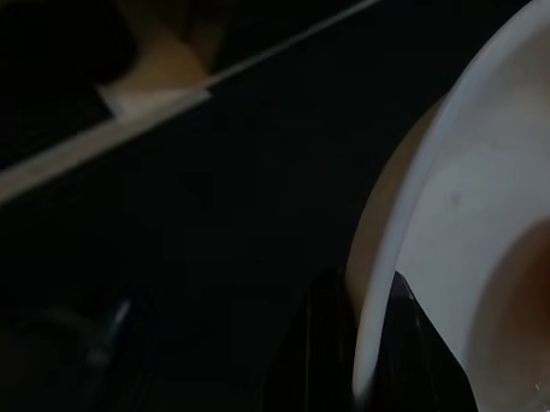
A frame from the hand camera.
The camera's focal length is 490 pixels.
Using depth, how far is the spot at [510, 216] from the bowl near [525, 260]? 1.5cm
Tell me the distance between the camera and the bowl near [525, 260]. 13.5cm
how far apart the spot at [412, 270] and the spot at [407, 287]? 3.2cm
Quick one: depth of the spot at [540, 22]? 7.4cm
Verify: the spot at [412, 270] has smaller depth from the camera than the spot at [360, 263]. no
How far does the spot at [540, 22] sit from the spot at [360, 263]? 4.9cm
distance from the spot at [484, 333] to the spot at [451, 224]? 3.6cm
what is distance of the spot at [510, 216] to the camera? 13.0cm
